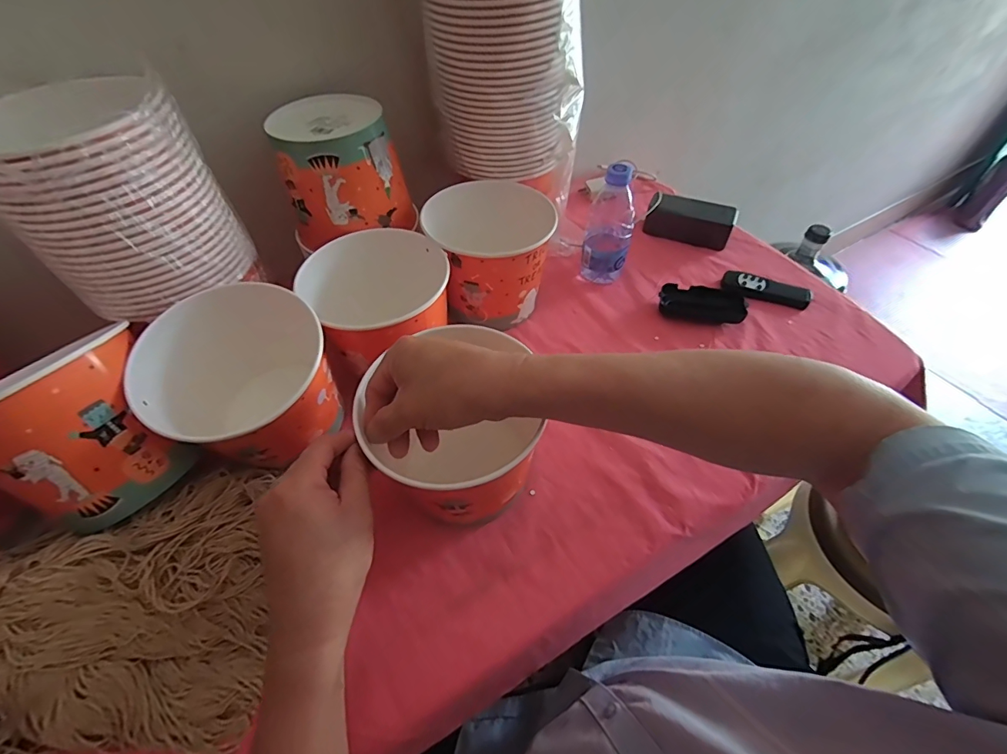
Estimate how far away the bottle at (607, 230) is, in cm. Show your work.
Edge pixels: (623, 161), (599, 283)
Actual span ≈ 17.3 cm
Span in the image = √((623 - 599)² + (283 - 161)²) = 124 px
Focal length ≈ 440 px
Distance from the camera = focal length × actual span / span in the image = 440 × 17.3 / 124 = 61.4 cm
